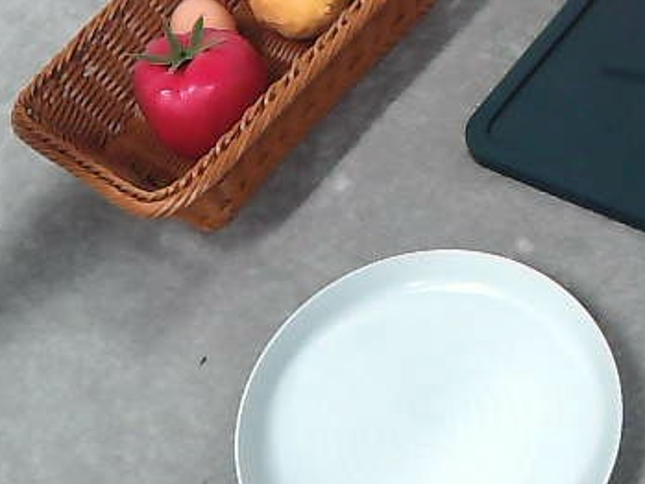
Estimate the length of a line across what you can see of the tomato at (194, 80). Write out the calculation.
Real size ≈ 7.9 cm
Opposite edges: (150, 125), (239, 36)
Size in the image = sqrt((239 - 150)^2 + (125 - 36)^2) = 126 px
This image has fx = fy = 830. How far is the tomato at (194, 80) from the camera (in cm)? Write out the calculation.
Depth = focal length * real size / size in the image = 830 * 7.9 / 126 = 52.0 cm
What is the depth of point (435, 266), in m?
0.44
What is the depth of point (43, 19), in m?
0.72
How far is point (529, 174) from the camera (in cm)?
45.1
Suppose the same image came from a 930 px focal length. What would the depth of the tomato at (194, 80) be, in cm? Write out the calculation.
Depth = focal length * real size / size in the image = 930 * 7.9 / 126 = 58.3 cm
